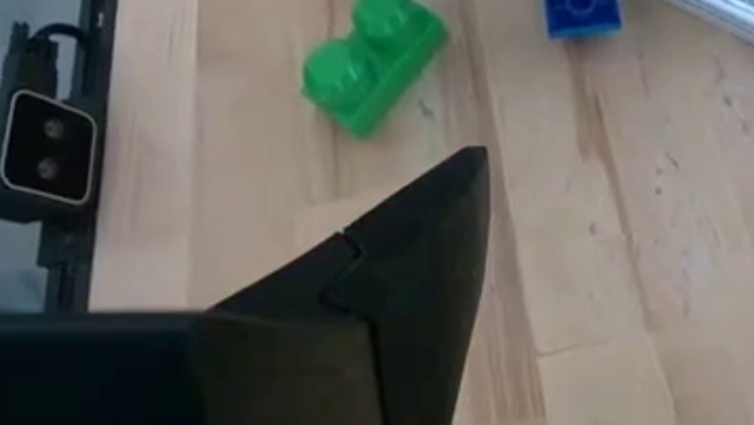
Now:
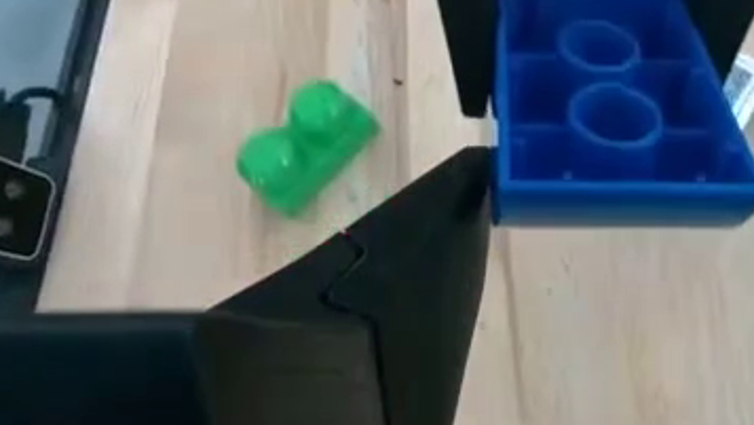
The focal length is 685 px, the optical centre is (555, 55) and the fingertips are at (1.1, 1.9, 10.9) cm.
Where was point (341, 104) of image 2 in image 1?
[408, 9]
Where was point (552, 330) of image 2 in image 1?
[668, 228]
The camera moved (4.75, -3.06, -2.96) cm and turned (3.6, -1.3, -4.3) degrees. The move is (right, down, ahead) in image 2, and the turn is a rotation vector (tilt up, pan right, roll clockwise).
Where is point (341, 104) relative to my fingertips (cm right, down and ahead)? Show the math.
In image 1: (408, 9)
Lens distortion: small
Corrected for the turn = (408, 9) rotated by (-3.6, 1.3, 4.3) degrees = (427, 42)
Parallax in x = 427 - 341 = 86 px
Pixels from centre = 427 - 555 = -128 px
Depth = (focal length * move right - pixels from centre * move ahead) / parallax = (685 * 4.75 - (-128) * (-2.96)) / 86 = (3253.75 - 378.88) / 86 = 2874.87 / 86 = 33.4 cm
Right of the camera = (x - centre x) * depth / focal length = (341 - 555) * 33.4 / 685 = -10.4 cm
Down from the camera = (y - centre y) * depth / focal length = (104 - 55) * 33.4 / 685 = 2.4 cm
Offset = (right, down, depth) - fingertips = (-10.4, 2.4, 33.4) - (1.1, 1.9, 10.9) = (-11.5, 0.5, 22.5) cm
Between the fingers? no
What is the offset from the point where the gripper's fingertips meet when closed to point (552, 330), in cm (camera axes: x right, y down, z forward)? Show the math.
In image 1: (668, 228)
Lens distortion: small
Corrected for the turn = (668, 228) rotated by (-3.6, 1.3, 4.3) degrees = (671, 284)
Parallax in x = 671 - 552 = 119 px
Pixels from centre = 671 - 555 = 116 px
Depth = (focal length * move right - pixels from centre * move ahead) / parallax = (685 * 4.75 - 116 * (-2.96)) / 119 = (3253.75 - (-343.36)) / 119 = 3597.11 / 119 = 30.2 cm
Right of the camera = (x - centre x) * depth / focal length = (552 - 555) * 30.2 / 685 = -0.1 cm
Down from the camera = (y - centre y) * depth / focal length = (330 - 55) * 30.2 / 685 = 12.1 cm
Offset = (right, down, depth) - fingertips = (-0.1, 12.1, 30.2) - (1.1, 1.9, 10.9) = (-1.2, 10.2, 19.3) cm
Between the fingers? no
